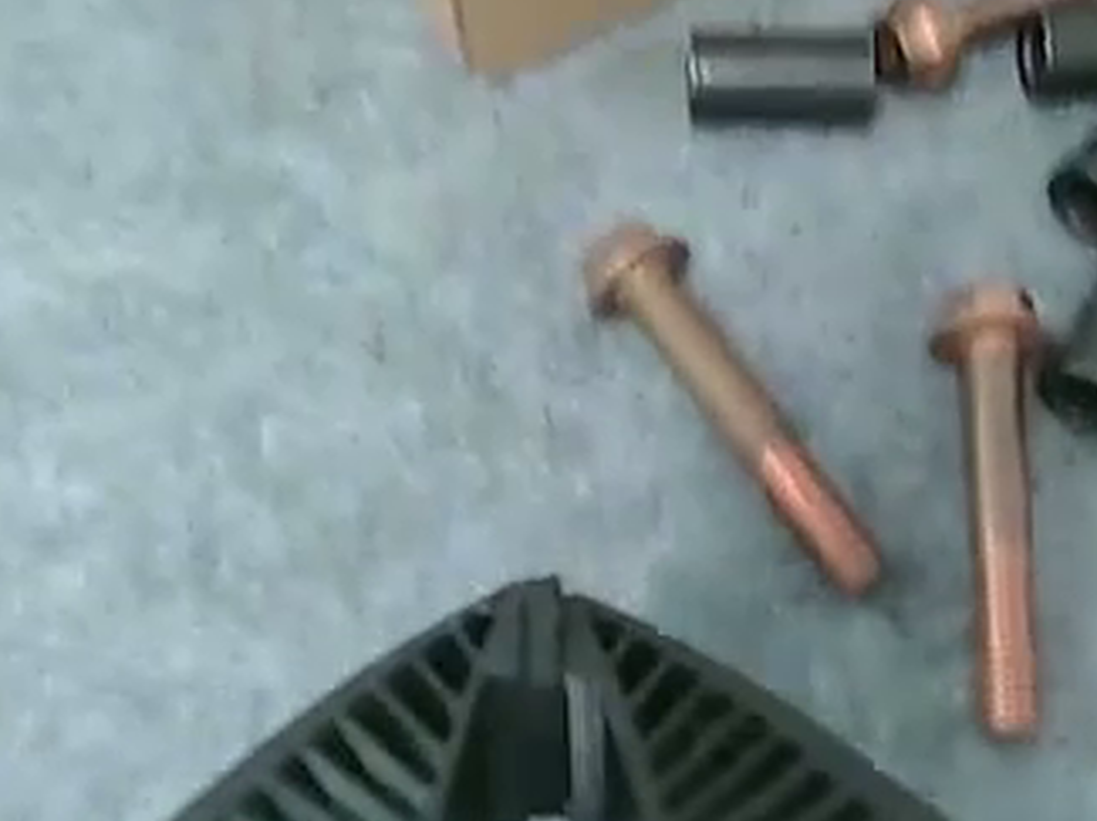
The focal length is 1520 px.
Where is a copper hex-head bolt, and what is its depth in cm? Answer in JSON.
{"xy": [983, 332], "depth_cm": 25.3}
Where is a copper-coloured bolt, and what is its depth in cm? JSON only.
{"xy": [632, 265], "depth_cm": 26.0}
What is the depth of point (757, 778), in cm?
10.5
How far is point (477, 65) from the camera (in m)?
0.289
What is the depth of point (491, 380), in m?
0.266
